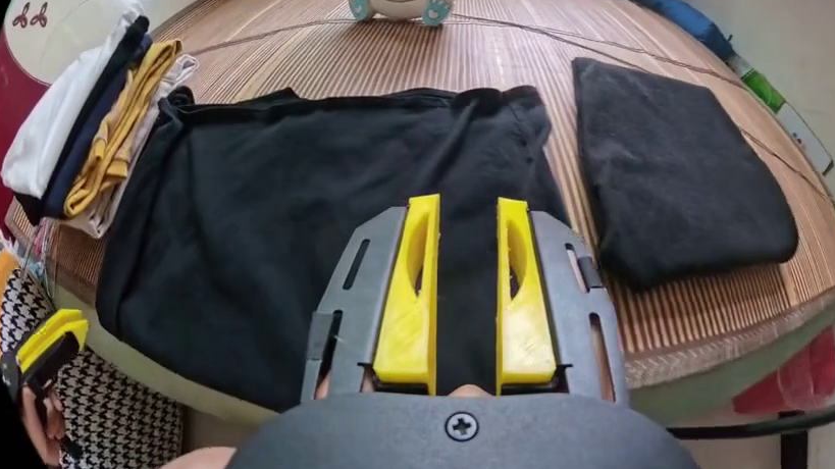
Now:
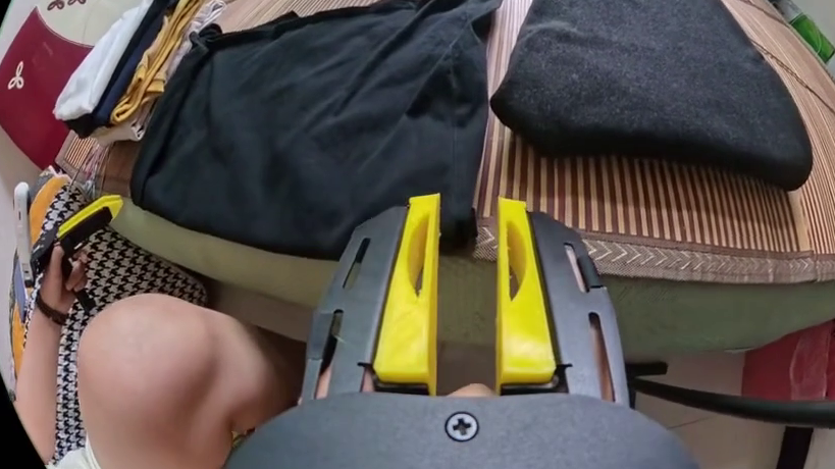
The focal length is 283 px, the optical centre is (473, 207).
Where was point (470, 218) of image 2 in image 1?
hidden
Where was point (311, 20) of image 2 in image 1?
[321, 106]
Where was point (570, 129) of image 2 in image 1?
[661, 272]
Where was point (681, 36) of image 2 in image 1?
[698, 145]
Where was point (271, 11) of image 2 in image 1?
[256, 80]
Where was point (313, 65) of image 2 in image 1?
[343, 175]
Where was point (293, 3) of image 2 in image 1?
[283, 74]
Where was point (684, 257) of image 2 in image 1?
[727, 345]
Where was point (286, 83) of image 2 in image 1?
[311, 196]
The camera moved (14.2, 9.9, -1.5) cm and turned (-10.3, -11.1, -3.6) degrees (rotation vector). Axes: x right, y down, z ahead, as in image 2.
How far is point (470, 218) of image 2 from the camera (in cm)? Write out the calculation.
In image 1: hidden, so can't triangulate
Depth by eye: about 22.8 cm
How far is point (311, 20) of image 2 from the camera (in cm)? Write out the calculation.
In image 1: (321, 106)
Lens distortion: too large to triangulate
Depth by eye: about 38.9 cm
